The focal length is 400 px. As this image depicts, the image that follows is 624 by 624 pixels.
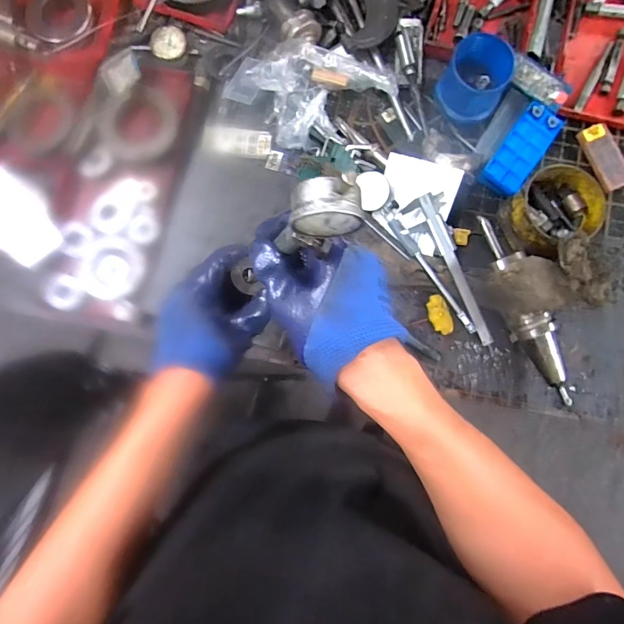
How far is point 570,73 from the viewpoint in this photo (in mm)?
595

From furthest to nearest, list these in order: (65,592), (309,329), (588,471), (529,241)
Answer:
(588,471) → (529,241) → (65,592) → (309,329)

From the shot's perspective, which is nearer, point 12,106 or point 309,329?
point 309,329

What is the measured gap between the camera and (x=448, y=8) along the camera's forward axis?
605 millimetres

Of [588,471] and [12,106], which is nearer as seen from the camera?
[12,106]

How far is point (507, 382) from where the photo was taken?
56.2cm

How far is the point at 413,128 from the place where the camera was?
581 millimetres

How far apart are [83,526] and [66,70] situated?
629 mm

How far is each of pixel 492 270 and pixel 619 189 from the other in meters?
0.256

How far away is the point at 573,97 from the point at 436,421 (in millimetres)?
581

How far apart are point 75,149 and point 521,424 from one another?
1.309 m

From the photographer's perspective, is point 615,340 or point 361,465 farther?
point 615,340

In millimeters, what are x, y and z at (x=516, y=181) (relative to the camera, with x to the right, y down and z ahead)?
(288, -184, 563)

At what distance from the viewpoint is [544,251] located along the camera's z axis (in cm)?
54.1

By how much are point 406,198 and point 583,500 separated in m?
1.169

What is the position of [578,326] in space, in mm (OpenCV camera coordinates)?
(376, 21, 563)

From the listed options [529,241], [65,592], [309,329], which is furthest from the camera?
[529,241]

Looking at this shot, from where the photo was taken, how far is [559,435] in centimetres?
123.2

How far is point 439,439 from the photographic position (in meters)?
0.277

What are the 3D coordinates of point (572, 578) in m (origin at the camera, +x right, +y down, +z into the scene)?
(0.173, 0.177, 0.265)

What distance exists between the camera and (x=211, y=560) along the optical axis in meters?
0.267

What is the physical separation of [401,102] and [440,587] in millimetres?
612

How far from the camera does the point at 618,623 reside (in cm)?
24.1
